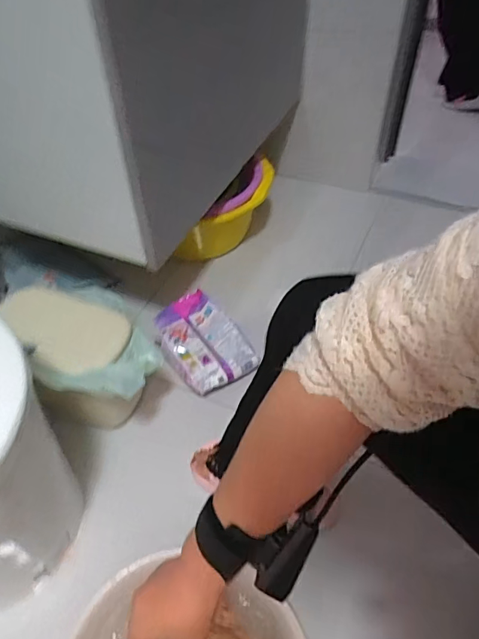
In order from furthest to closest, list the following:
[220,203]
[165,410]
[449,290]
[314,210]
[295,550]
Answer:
[314,210], [220,203], [165,410], [295,550], [449,290]

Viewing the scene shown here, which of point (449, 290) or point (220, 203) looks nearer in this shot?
point (449, 290)

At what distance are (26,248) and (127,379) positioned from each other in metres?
0.598

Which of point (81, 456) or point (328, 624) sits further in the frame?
point (81, 456)

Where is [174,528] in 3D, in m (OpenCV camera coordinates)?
(-0.124, 0.399, 0.863)

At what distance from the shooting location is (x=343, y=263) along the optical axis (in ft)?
4.927

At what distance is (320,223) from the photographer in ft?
4.672

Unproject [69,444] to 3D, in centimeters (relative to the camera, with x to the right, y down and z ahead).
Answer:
(-32.4, 23.7, 84.8)

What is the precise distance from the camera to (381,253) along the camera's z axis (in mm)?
1504

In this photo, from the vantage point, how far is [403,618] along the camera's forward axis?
27.78 inches

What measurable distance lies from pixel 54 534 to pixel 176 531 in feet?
0.842

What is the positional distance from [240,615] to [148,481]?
0.337 meters

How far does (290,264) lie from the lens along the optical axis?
1.471 m

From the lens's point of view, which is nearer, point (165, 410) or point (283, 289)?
point (165, 410)

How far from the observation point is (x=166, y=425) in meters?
0.907

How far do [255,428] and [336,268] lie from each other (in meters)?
1.228

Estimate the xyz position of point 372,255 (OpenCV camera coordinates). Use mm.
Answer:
(411, -195, 1499)

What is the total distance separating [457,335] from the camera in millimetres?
258

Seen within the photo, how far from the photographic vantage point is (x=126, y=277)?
4.114ft

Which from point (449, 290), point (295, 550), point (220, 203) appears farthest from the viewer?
point (220, 203)

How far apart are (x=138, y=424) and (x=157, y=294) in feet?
1.691

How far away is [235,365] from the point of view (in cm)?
92.3

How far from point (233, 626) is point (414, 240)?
4.039 ft
